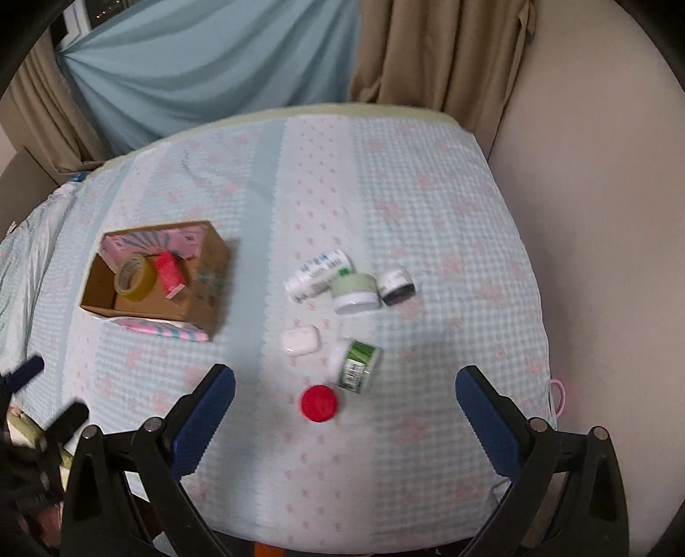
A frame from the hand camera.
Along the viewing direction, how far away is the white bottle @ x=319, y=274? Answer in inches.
15.3 inches.
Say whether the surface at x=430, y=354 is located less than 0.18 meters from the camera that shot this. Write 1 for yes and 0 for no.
0
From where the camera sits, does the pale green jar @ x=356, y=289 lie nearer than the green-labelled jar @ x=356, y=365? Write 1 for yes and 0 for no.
0
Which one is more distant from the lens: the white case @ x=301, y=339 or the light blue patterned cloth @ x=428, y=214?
The light blue patterned cloth.
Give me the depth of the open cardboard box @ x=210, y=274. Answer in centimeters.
37.1 centimeters.
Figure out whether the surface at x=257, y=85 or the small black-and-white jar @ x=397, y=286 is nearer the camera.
The small black-and-white jar @ x=397, y=286.
